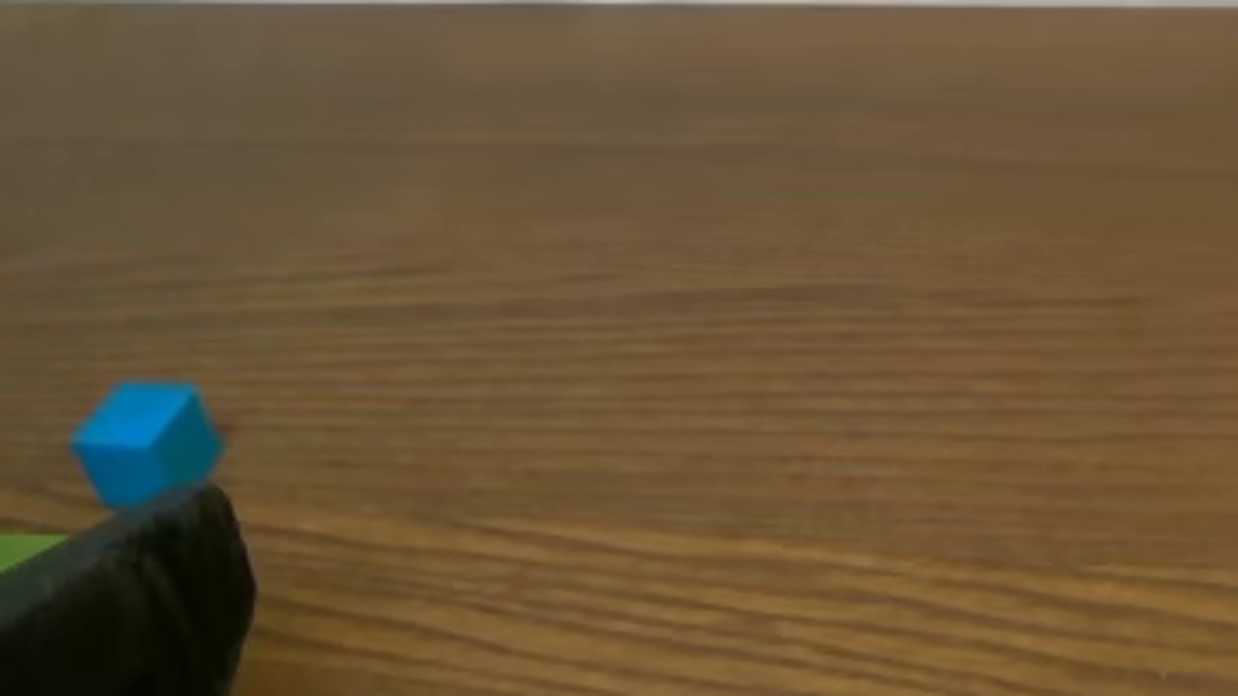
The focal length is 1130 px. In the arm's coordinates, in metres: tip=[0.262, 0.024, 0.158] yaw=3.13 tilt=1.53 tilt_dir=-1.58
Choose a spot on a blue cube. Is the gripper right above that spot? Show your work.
Blue cube: at (149, 444)
Where the gripper would land: below the image
Error right in the image ≈ -0.198 m
Error up in the image ≈ 0.174 m
Image right, in the arm's axes = (cos(yaw), sin(yaw)) = (cos(3.13), sin(3.13)) = (-1.000, 0.012)
Image up, in the arm's axes = (-sin(yaw), cos(yaw)) = (-0.012, -1.000)
Move = error right × image right + error up × image up = -0.198 × (-1.000, 0.012) + 0.174 × (-0.012, -1.000) = (0.196, -0.176) m
Target = tip + move = (0.262, 0.024) + (0.196, -0.176) = (0.458, -0.152) m
Distance to move = √(0.196² + (-0.176)²) = 0.263 m
Lined up (within 0.02 m)? 0.263 ≥ 0.02, so no
